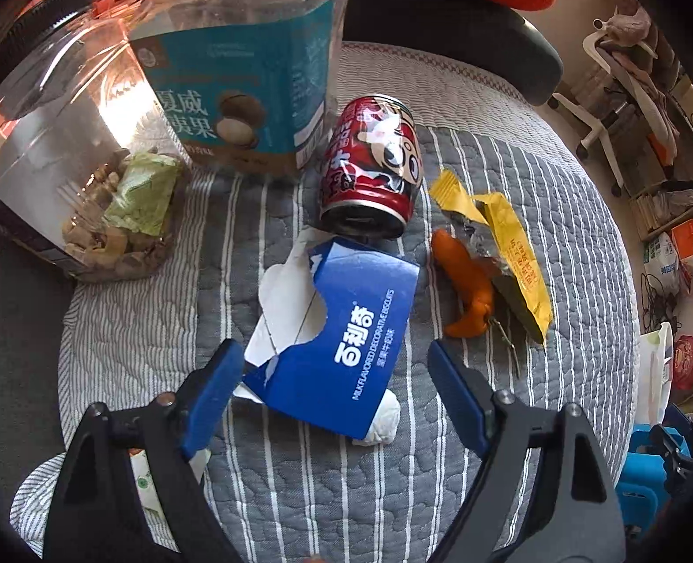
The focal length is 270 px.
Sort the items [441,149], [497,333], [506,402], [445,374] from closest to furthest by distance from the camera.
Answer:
[506,402] < [445,374] < [497,333] < [441,149]

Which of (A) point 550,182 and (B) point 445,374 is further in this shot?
(A) point 550,182

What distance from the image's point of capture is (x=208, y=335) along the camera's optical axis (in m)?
0.14

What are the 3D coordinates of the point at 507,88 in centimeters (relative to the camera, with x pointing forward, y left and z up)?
(25.4, -22.9, 26.2)

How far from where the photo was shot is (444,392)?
9.5cm

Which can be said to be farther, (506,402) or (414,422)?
(414,422)

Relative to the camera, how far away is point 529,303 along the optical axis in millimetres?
143

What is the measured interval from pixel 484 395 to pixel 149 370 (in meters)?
0.17

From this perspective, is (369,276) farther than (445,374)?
Yes

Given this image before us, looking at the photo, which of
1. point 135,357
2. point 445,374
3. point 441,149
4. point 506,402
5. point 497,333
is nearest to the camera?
point 506,402

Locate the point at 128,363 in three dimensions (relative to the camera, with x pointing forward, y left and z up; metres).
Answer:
(0.122, 0.134, -0.053)

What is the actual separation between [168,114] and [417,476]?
0.859 ft

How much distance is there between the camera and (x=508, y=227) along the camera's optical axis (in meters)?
0.16

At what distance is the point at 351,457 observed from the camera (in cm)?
13.4

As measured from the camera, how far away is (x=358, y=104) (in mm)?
141

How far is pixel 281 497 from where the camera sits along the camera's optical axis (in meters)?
0.12

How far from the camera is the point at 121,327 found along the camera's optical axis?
0.416 feet

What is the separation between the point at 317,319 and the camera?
127mm

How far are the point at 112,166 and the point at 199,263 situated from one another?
0.326 feet

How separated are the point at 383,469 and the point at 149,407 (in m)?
0.13

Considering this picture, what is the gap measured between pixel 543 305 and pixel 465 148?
0.14 metres

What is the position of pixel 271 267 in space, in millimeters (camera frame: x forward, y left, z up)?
(144, 41, 8)

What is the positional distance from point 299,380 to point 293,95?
0.12m
